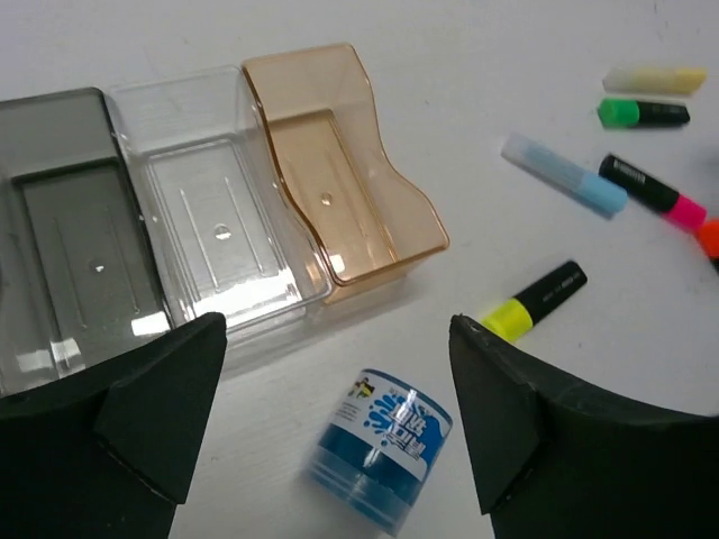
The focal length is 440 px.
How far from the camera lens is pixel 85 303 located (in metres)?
0.275

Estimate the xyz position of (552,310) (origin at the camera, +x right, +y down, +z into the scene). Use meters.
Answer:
(0.157, 0.029, 0.343)

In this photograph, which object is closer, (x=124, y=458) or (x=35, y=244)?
(x=124, y=458)

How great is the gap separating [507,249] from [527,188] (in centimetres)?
6.6

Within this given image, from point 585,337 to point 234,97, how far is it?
13.40 inches

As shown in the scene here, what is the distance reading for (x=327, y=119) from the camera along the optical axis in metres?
0.357

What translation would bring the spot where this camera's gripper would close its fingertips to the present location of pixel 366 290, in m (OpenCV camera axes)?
(0.017, -0.005, 0.173)

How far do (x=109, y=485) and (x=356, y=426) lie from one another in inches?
6.61

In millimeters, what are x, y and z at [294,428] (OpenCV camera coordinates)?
(-36, 100, 284)

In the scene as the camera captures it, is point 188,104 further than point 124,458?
Yes

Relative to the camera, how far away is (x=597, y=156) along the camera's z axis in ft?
1.372

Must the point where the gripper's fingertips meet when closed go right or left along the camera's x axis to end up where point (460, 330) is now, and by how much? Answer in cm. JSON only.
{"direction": "right", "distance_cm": 3.9}

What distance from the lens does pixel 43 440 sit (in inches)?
2.57

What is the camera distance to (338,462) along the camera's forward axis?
23.2 cm

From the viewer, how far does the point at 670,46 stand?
0.495 m

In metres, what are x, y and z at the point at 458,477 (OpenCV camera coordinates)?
(0.073, 0.139, 0.298)

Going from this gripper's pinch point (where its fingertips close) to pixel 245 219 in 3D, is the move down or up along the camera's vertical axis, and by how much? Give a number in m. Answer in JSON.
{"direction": "up", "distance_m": 0.056}

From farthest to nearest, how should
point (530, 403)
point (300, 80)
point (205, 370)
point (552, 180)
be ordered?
point (552, 180) > point (300, 80) > point (205, 370) > point (530, 403)

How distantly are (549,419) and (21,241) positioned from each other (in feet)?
1.043

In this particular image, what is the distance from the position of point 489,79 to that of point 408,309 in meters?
0.244

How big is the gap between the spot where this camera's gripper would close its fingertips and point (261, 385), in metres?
0.157

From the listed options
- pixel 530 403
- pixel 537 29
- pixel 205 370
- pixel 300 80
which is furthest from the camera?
pixel 537 29

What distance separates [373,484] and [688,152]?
46.7 cm

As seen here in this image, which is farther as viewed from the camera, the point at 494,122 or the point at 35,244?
the point at 494,122

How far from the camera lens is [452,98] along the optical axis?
39.6 cm

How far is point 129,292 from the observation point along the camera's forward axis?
0.929 feet

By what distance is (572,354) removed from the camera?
0.348 metres
